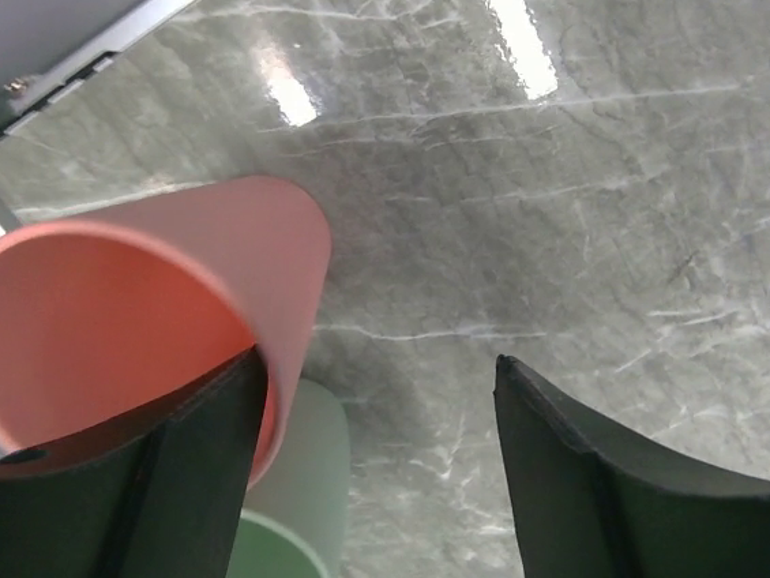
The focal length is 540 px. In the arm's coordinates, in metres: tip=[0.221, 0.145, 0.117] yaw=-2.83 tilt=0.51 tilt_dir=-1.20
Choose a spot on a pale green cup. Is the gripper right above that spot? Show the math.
Pale green cup: pixel (284, 569)
Going straight down, the gripper lands at: (399, 254)
Error right in the image ~ -0.049 m
Error up in the image ~ -0.128 m
Image right, in the arm's axes = (cos(yaw), sin(yaw)) = (cos(-2.83), sin(-2.83)) = (-0.952, -0.307)
Image up, in the arm's axes = (-sin(yaw), cos(yaw)) = (0.307, -0.952)
Move = error right * image right + error up * image up = -0.049 * (-0.952, -0.307) + (-0.128) * (0.307, -0.952) = (0.007, 0.137) m
Goal = tip + move = (0.221, 0.145) + (0.007, 0.137) = (0.228, 0.282) m
Length of the move = sqrt(0.007**2 + 0.137**2) = 0.137 m
Lined up (within 0.02 m)? 0.137 >= 0.02, so no
